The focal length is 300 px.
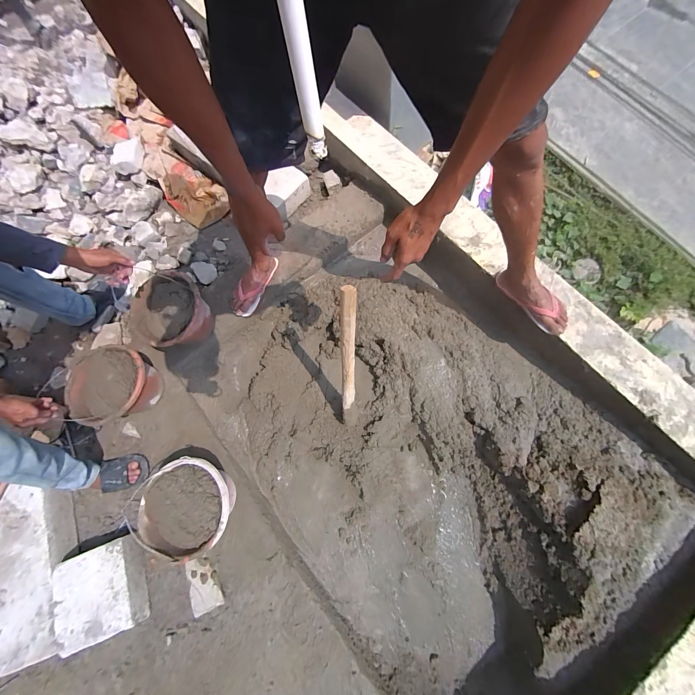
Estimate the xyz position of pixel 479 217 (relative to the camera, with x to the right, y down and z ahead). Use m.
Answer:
(0.444, -0.438, 1.000)

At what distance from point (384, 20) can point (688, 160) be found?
1762 mm

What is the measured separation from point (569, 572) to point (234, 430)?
3.495 ft

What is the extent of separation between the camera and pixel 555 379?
96.9 cm

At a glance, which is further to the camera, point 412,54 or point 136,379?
point 136,379

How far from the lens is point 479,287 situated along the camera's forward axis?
1.126 m

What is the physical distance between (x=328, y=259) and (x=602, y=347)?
920 millimetres

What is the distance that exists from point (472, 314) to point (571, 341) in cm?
32.7

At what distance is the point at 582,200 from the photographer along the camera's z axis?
128.2cm

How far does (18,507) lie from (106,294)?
2.519 feet

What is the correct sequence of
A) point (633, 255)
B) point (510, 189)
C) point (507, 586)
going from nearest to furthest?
point (510, 189)
point (507, 586)
point (633, 255)

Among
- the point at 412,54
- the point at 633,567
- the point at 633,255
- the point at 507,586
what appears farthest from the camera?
the point at 633,255

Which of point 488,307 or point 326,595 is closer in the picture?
point 326,595

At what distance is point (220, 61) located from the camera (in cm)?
46.6

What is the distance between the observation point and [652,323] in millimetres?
1168

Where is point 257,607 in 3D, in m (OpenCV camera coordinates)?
(-0.257, 0.742, 0.848)

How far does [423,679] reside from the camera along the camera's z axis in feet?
2.844

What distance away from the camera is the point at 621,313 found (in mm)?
1164

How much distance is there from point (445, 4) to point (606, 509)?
116.2 cm

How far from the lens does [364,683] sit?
2.602ft

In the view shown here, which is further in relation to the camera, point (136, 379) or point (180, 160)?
point (180, 160)

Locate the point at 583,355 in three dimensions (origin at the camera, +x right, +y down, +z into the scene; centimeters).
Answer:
(69.8, 2.5, 87.6)

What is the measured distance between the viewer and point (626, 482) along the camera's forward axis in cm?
84.5
